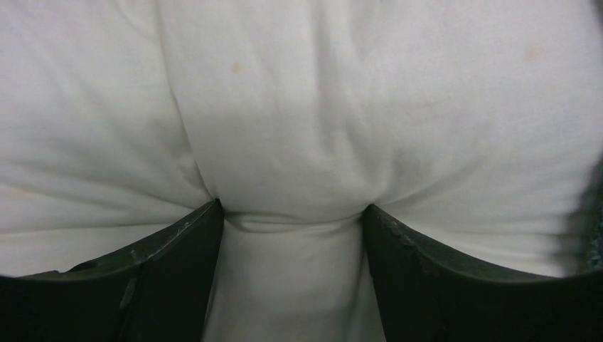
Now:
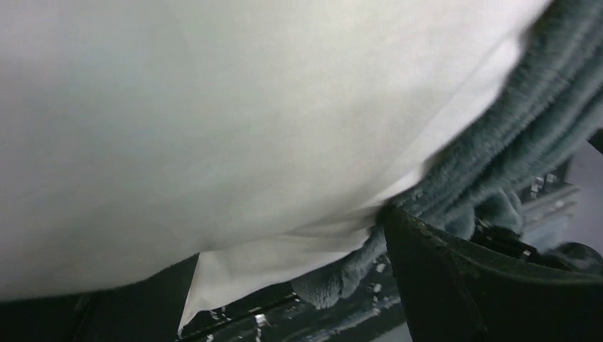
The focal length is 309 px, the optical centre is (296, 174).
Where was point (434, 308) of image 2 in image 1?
on the gripper
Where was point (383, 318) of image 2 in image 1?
out of view
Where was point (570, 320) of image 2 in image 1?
on the gripper
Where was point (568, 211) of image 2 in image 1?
out of view
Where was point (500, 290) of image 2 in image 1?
on the gripper
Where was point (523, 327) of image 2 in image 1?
on the gripper
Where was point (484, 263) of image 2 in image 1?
on the gripper
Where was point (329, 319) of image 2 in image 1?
out of view
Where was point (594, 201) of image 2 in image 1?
out of view
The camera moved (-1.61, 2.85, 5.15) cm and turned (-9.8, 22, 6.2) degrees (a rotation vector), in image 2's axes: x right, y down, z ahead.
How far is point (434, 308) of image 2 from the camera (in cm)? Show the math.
Match in image 1: it moves with the camera, so can't triangulate
Depth by eye ≈ 9.4 cm
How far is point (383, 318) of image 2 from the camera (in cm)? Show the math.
Match in image 1: out of view, so can't triangulate
Depth by eye ≈ 42.3 cm
